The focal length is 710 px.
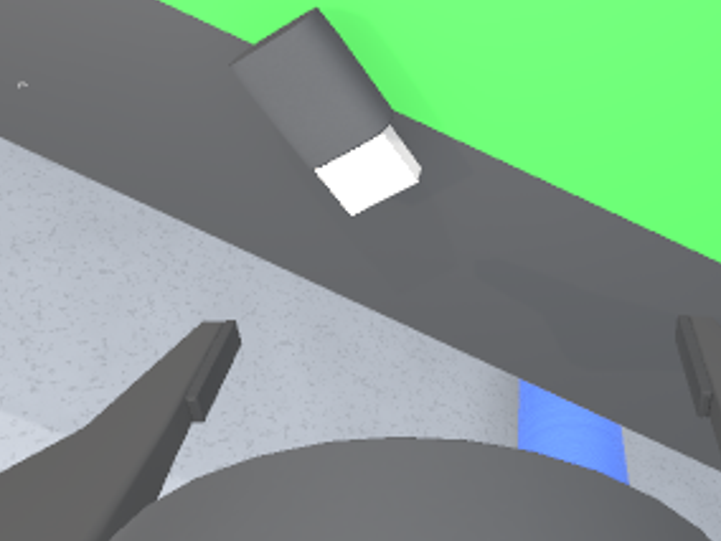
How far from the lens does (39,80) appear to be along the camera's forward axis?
0.156 metres

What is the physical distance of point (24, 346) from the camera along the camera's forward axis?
51.4 cm

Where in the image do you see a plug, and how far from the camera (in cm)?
[328,110], 13.2 cm

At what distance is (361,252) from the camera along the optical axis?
0.545 feet

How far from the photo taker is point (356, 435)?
0.564m
